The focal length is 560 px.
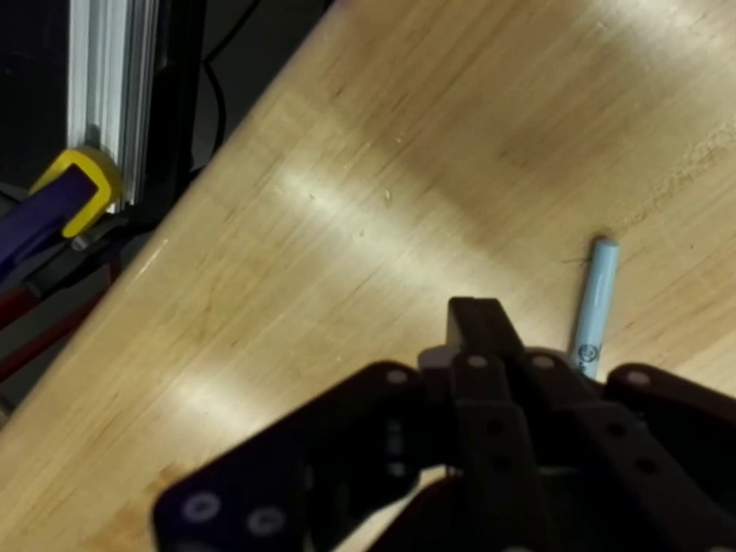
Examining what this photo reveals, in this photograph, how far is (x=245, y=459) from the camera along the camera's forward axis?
3.70 inches

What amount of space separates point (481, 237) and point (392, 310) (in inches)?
1.81

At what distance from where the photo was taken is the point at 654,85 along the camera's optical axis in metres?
0.17

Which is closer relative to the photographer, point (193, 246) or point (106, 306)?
point (193, 246)

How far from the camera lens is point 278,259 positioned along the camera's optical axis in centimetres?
22.4

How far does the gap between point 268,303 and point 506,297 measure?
9.5 centimetres

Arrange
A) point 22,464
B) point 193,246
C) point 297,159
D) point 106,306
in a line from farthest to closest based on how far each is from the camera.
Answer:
1. point 22,464
2. point 106,306
3. point 193,246
4. point 297,159

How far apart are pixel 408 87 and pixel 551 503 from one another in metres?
0.15

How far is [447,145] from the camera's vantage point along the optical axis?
194 mm

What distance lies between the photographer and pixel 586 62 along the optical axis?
17.6 centimetres

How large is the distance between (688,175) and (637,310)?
0.05m

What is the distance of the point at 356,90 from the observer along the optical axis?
194 mm

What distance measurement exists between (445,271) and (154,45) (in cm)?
16.3

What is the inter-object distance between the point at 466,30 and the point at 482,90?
1.9 cm

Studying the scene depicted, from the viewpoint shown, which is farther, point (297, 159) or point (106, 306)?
point (106, 306)

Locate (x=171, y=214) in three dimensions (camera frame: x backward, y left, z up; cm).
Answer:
(-23.2, 8.0, 2.5)

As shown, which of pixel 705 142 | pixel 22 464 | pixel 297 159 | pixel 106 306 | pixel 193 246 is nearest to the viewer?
pixel 705 142

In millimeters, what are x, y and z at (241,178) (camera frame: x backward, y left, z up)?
(-215, 48, 37)

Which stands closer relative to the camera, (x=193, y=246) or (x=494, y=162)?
(x=494, y=162)

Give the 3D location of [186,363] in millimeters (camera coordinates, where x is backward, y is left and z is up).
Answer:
(-252, 81, -39)

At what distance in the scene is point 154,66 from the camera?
255 mm

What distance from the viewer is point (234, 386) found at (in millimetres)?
251

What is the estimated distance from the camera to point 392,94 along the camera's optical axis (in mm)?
192
